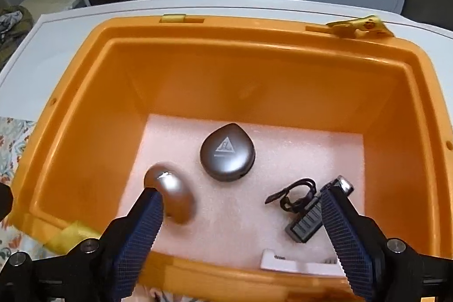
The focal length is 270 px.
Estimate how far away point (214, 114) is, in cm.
29.8
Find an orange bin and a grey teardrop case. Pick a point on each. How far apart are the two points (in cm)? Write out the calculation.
Orange bin: at (431, 100), depth: about 15.9 cm
Grey teardrop case: at (227, 153), depth: about 26.2 cm
Difference in the image plane: about 15.6 cm
Depth difference = 26.2 - 15.9 = 10.3 cm
Straight-line distance = sqrt(difference in the image plane^2 + depth difference^2) = sqrt(15.6^2 + 10.3^2) = 18.7 cm
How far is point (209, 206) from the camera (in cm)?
26.3
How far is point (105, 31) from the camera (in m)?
0.214
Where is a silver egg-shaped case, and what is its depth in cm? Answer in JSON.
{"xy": [171, 198], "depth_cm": 20.0}
